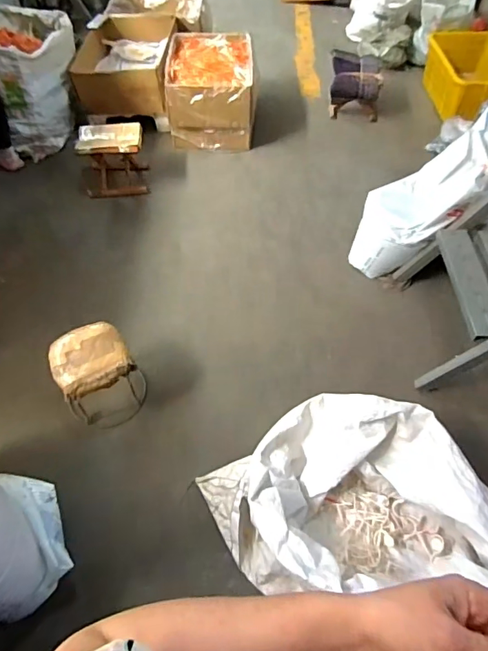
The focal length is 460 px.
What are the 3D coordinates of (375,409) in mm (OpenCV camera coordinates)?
(382, 244, 1327)

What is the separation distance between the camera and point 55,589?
3.878 ft

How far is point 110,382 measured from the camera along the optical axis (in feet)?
4.389

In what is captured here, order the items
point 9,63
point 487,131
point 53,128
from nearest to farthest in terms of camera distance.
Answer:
point 487,131 → point 9,63 → point 53,128

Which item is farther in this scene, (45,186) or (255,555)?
(45,186)

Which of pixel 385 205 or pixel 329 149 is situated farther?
pixel 329 149

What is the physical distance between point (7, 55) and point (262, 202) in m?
1.203

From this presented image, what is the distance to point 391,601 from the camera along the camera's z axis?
0.322 metres

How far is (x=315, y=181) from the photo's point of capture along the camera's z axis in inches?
85.88

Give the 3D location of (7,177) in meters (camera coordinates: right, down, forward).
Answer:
(-1.061, -0.660, 2.043)

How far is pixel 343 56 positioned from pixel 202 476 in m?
2.129

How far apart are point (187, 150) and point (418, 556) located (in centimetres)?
189.4

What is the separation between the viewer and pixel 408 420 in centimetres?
132.8

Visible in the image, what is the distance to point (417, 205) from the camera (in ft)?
5.640

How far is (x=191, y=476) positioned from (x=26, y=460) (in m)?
0.493

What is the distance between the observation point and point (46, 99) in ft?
6.689

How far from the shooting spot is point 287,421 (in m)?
1.385

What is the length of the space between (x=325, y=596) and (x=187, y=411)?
118.4 centimetres

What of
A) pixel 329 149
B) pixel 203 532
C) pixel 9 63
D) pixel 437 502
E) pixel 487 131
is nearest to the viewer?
pixel 437 502

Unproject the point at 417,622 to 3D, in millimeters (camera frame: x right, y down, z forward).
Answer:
(118, 202, 307)

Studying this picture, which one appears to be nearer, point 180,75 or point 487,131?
point 487,131

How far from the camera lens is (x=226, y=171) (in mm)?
2136

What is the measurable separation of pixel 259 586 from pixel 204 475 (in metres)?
0.343
